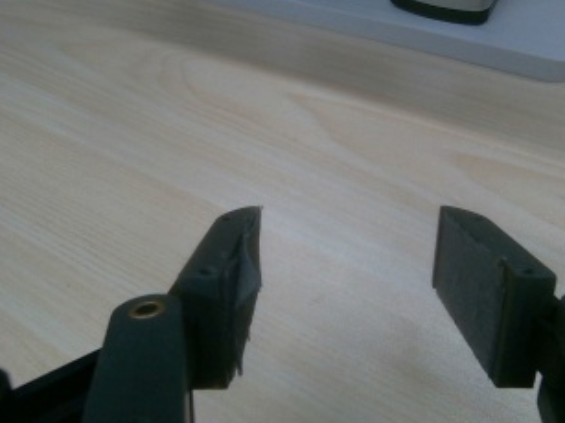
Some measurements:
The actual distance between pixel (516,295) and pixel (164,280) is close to 13 centimeters.
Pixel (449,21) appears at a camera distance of 19 centimeters.
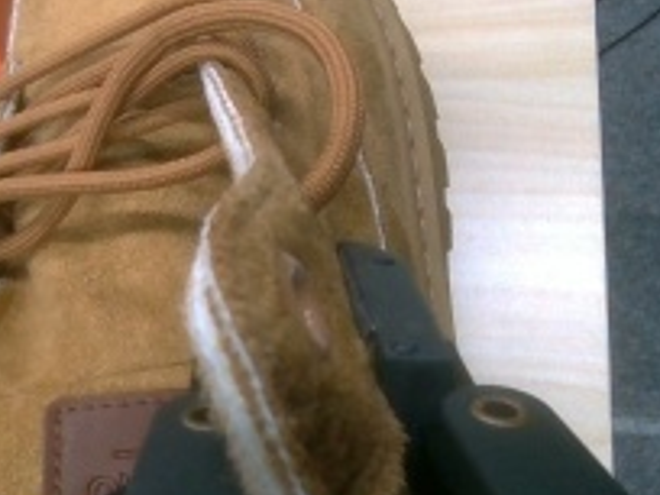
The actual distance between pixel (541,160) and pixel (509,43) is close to 5 centimeters.
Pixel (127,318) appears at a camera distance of 14 centimeters.
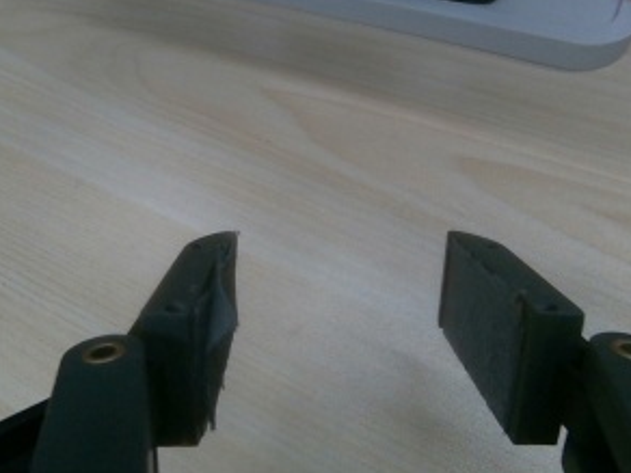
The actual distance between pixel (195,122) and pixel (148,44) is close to 6 centimeters.
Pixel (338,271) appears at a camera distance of 16 centimeters.
